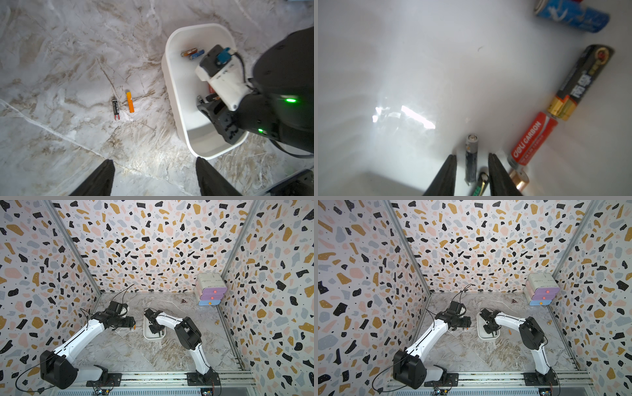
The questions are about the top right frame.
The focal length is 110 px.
Relative to the jaws, the side-to-side position of the slim dark battery at column 471, row 161 is 2 mm to the left.
